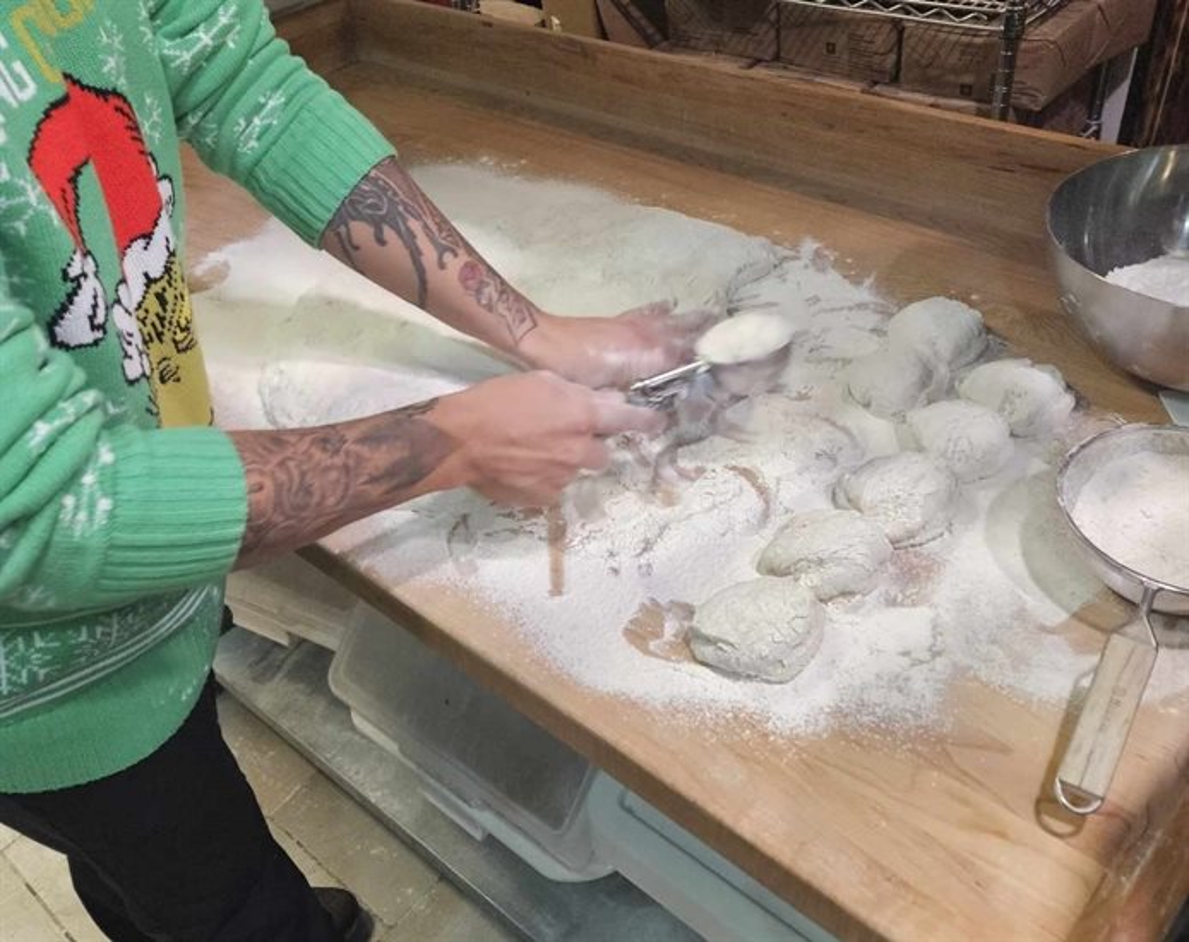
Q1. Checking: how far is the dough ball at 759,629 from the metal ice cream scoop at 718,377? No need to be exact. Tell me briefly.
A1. Approximately 1 ft.

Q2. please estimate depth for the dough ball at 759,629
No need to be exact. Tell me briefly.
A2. 4 ft or so.

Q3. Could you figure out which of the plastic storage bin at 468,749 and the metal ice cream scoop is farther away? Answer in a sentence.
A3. The plastic storage bin is deeper.

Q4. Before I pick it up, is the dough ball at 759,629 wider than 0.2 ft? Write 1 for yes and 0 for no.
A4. 1

